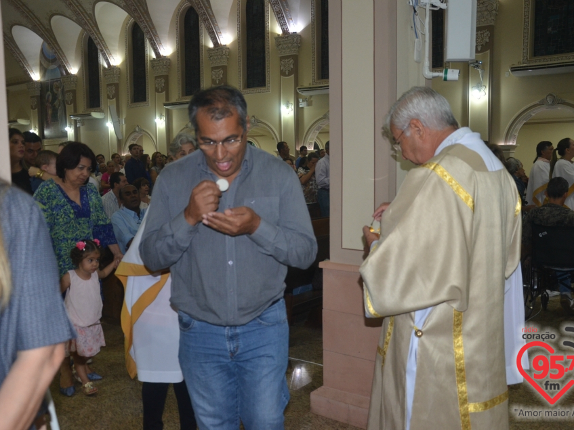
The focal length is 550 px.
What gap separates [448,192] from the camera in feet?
6.24

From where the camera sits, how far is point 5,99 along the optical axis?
4.31 ft

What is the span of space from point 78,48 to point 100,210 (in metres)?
18.9

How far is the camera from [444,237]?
189 centimetres

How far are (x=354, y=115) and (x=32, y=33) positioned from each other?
2213 cm

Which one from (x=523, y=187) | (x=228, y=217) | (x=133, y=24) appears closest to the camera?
(x=228, y=217)

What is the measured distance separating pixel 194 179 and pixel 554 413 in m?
2.76

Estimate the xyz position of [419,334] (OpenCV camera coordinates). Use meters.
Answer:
(0.48, 0.44, 2.00)

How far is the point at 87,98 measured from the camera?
20849 millimetres

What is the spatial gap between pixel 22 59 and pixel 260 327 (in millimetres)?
23651

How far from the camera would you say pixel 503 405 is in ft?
6.81

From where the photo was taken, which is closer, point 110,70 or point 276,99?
point 276,99

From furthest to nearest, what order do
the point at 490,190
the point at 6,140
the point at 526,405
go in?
the point at 526,405 > the point at 490,190 > the point at 6,140

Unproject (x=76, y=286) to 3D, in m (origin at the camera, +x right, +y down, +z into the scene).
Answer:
(-1.39, 0.47, 3.63)

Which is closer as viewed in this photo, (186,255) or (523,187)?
(186,255)

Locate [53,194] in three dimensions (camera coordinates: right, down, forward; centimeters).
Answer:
(-153, -13, 360)

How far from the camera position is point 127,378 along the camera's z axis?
4.06m

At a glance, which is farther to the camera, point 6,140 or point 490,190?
point 490,190

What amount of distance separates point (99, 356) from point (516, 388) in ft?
10.6

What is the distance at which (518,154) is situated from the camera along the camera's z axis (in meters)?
19.4

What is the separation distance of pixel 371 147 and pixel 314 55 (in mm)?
12493

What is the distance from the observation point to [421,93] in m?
2.06

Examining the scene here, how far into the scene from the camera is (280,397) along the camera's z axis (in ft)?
6.04
